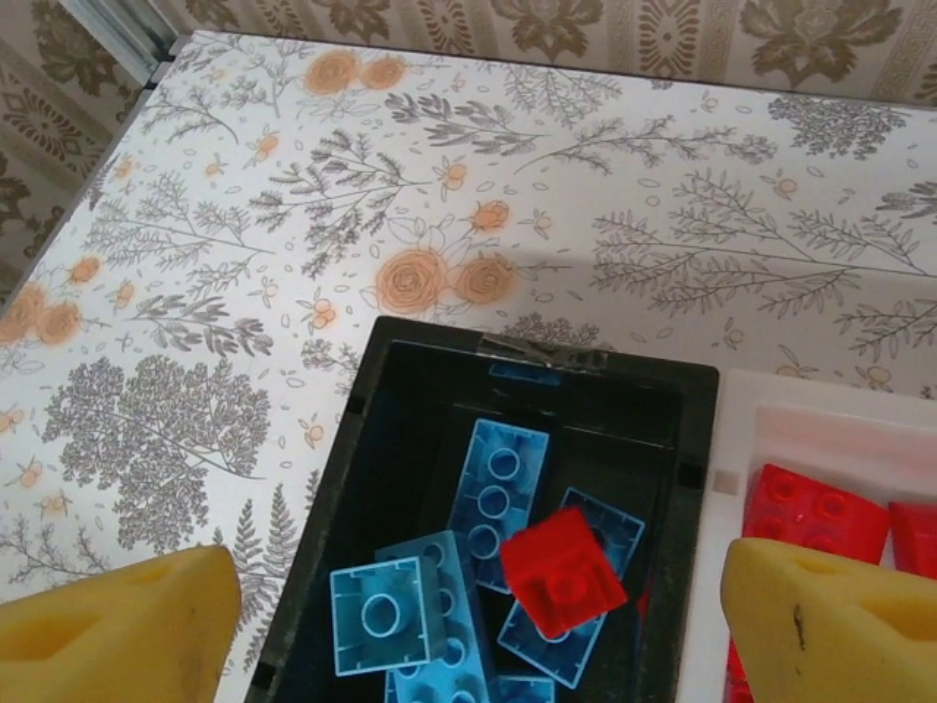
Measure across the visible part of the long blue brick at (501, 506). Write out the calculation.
Real size ≈ 3.0 cm
Opposite edges: (457, 495), (529, 514)
Size in pixels = sqrt((529 - 457)^2 + (514 - 495)^2) = 74 px
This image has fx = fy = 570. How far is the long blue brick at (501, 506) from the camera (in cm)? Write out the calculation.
Distance from the camera = focal length * real size / size in pixels = 570 * 3.0 / 74 = 23.1 cm
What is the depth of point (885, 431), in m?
0.161
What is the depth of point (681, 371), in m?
0.177
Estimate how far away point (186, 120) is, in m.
0.408
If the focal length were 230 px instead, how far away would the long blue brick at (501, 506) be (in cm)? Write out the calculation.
Distance from the camera = focal length * real size / size in pixels = 230 * 3.0 / 74 = 9.3 cm
